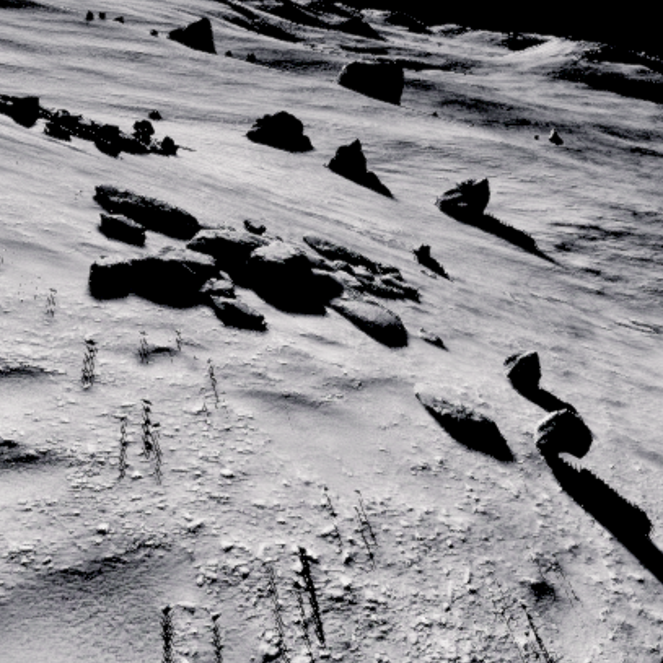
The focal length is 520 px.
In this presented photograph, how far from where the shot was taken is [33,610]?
8.84 ft

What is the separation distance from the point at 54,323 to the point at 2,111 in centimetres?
1373

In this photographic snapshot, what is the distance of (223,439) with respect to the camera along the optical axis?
175 inches

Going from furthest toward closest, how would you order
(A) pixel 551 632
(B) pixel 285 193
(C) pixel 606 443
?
(B) pixel 285 193, (C) pixel 606 443, (A) pixel 551 632

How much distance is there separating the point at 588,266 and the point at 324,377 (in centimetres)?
2214

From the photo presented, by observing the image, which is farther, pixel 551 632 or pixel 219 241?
pixel 219 241

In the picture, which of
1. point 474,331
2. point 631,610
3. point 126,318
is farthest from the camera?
point 474,331

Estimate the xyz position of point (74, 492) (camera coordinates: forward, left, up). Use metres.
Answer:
(3.44, 1.62, -1.01)

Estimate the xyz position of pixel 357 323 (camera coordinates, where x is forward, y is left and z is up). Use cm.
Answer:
(848, -45, 15)

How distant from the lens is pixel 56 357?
4802mm

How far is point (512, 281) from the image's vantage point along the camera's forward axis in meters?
18.1

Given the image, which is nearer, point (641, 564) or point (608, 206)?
point (641, 564)

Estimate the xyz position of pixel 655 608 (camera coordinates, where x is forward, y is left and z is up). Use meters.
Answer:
(4.44, -2.83, -2.40)

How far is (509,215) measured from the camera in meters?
30.3

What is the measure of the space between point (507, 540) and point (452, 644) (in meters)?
1.43

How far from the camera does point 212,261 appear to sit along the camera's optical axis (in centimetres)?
792

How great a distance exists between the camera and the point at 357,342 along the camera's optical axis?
7688mm

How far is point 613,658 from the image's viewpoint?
12.3ft

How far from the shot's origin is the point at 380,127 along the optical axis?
184 ft

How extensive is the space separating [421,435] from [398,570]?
204 centimetres

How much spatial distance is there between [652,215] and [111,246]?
41749 mm

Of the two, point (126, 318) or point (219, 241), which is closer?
point (126, 318)

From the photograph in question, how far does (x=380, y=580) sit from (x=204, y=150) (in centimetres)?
2656
